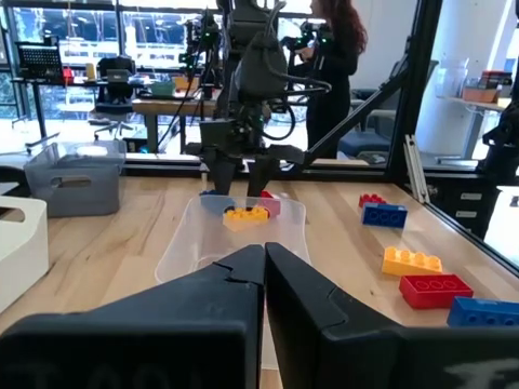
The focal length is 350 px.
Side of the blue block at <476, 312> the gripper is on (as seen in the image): left
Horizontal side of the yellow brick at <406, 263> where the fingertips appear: left
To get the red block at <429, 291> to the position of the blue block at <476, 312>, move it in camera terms 22 millimeters right, 10 millimeters down and 41 millimeters back.
